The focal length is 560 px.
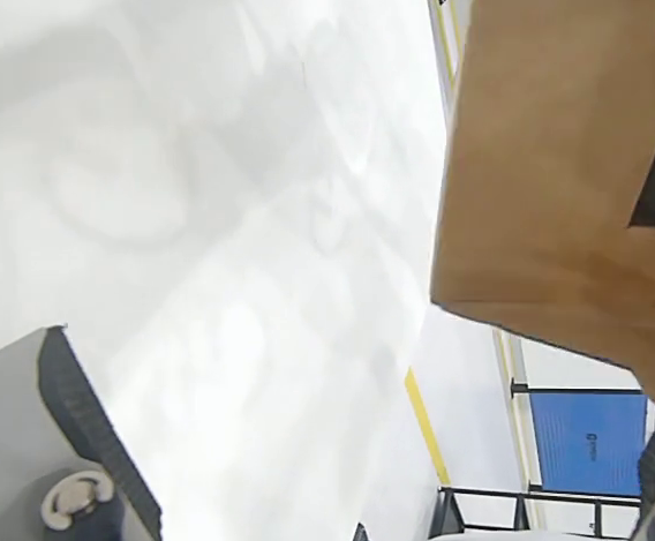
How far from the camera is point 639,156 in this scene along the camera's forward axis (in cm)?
10.0

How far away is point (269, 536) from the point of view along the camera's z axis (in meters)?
0.305

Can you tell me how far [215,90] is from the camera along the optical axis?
0.945 feet

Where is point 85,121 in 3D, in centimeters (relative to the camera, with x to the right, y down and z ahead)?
(-8.6, -5.3, 21.6)

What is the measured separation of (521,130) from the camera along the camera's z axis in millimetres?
99

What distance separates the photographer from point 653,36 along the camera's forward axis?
86 mm

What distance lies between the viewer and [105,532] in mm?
78

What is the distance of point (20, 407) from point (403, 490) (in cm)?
219.5

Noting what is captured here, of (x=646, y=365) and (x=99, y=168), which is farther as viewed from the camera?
(x=99, y=168)

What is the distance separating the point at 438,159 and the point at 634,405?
3558mm

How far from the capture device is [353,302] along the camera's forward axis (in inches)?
17.14

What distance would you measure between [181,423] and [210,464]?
0.031 m

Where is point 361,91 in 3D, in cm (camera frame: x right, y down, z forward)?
(2.8, -14.2, 46.2)

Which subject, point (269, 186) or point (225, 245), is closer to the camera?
point (225, 245)

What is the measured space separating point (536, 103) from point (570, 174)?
0.016m

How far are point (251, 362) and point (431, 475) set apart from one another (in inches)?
91.26

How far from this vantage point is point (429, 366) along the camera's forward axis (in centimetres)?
245.3

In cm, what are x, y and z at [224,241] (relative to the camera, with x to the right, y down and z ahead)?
(-5.1, -1.4, 28.7)

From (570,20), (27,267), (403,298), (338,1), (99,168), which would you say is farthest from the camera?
(403,298)

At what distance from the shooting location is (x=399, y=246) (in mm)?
540

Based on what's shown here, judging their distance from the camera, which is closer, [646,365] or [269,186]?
[646,365]

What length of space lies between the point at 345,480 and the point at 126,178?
27.4cm

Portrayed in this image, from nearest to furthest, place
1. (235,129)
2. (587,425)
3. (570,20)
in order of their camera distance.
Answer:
(570,20) < (235,129) < (587,425)
